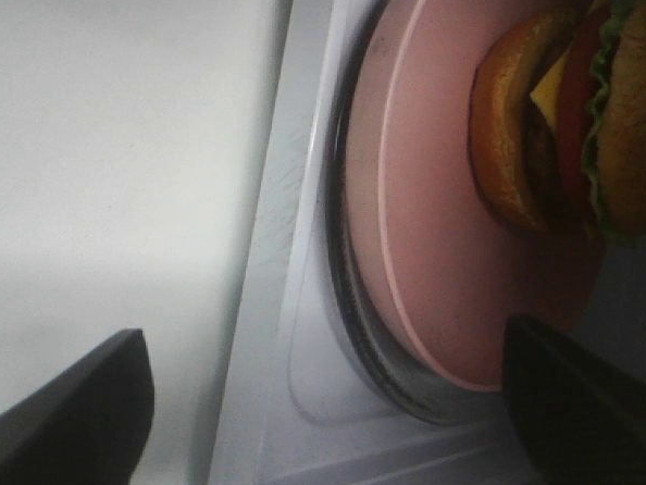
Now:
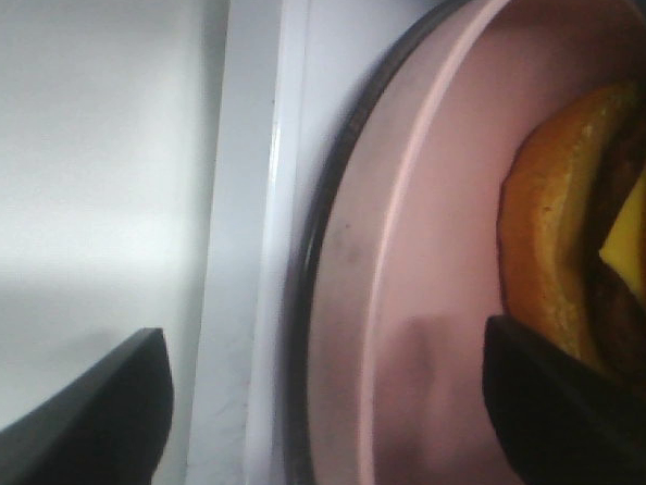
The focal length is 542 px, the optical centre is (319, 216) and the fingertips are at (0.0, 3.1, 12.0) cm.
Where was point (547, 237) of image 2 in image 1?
[501, 93]
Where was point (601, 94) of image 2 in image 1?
[551, 10]
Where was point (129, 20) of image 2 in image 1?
out of view
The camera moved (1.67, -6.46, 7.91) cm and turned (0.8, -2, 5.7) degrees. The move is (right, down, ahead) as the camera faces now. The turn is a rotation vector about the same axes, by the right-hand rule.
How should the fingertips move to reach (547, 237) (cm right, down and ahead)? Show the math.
Same point in image 1: (501, 93)
Lens distortion: small
With the camera's turn undone = (501, 93) rotated by (-0.8, 2, -5.7) degrees = (509, 81)
Shift in y = 81 - 237 = -156 px
Pixels from centre = 81 - 216 = -135 px
Depth = (focal length · move down - pixels from centre · move ahead) / shift = (542 · (-6.46) - (-135) · 7.91) / (-156) = (-3501.32 - (-1067.85)) / (-156) = -2433.47 / (-156) = 15.6 cm
Right of the camera = (x - centre x) · depth / focal length = (547 - 319) · 15.6 / 542 = 6.6 cm
Down from the camera = (y - centre y) · depth / focal length = (237 - 216) · 15.6 / 542 = 0.6 cm
From the fingertips = (right, down, depth) - fingertips = (6.6, 0.6, 15.6) - (0.0, 3.1, 12.0) = (6.6, -2.5, 3.6) cm
Between the fingers? no
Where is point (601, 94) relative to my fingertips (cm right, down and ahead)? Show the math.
Same point in image 1: (551, 10)
Lens distortion: small
With the camera's turn undone = (551, 10) rotated by (-0.8, 2, -5.7) degrees = (551, -8)
Shift in y = -8 - 94 = -102 px
Pixels from centre = -8 - 216 = -224 px
Depth = (focal length · move down - pixels from centre · move ahead) / shift = (542 · (-6.46) - (-224) · 7.91) / (-102) = (-3501.32 - (-1771.84)) / (-102) = -1729.48 / (-102) = 17.0 cm
Right of the camera = (x - centre x) · depth / focal length = (601 - 319) · 17.0 / 542 = 8.8 cm
Down from the camera = (y - centre y) · depth / focal length = (94 - 216) · 17.0 / 542 = -3.8 cm
From the fingertips = (right, down, depth) - fingertips = (8.8, -3.8, 17.0) - (0.0, 3.1, 12.0) = (8.8, -6.9, 5.0) cm
Between the fingers? no
